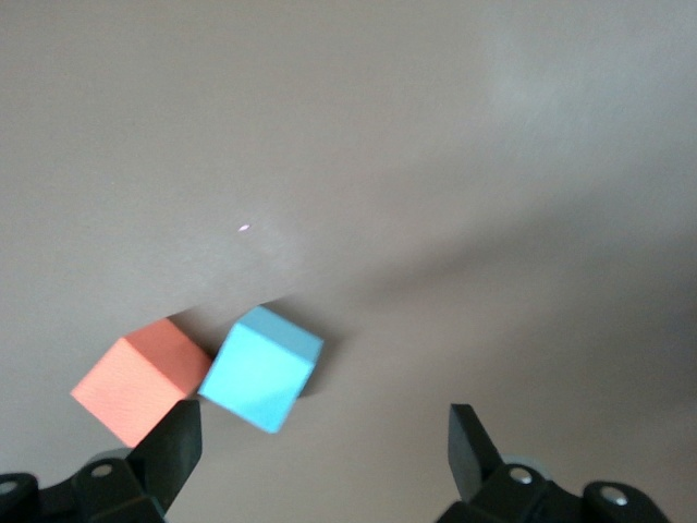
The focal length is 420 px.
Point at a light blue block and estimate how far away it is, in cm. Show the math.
Position in the image: (263, 367)
Edge pixels: (236, 413), (288, 321)
Span in the image = sqrt((288 - 236)^2 + (413 - 321)^2) = 106 px
True span: about 8.0 cm
Depth = focal length * true span / span in the image = 420 * 8.0 / 106 = 31.7 cm
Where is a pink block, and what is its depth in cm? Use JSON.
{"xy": [154, 367], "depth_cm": 29.5}
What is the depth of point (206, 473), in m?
0.367
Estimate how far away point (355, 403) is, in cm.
35.3
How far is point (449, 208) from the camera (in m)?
0.333
